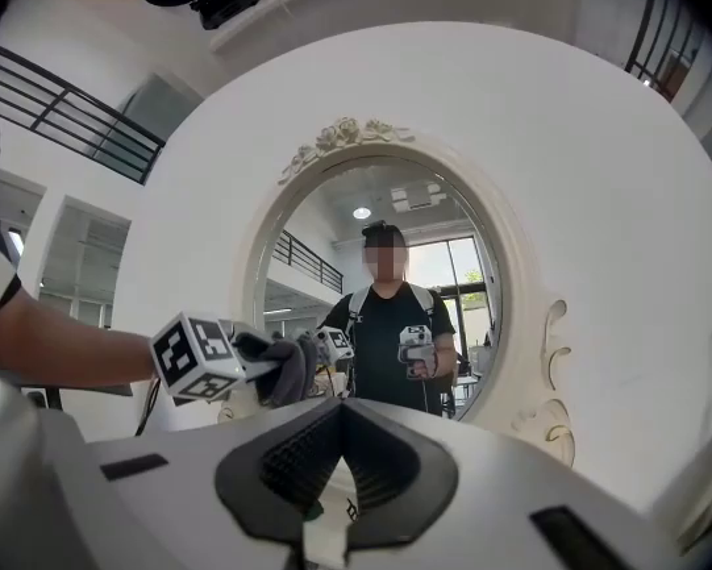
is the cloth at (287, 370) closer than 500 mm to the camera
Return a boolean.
True

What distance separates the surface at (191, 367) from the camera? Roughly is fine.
In this image, the depth of the surface at (191, 367) is roughly 139 mm.

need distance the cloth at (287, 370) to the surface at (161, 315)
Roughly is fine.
The cloth at (287, 370) and the surface at (161, 315) sit about 533 mm from each other.

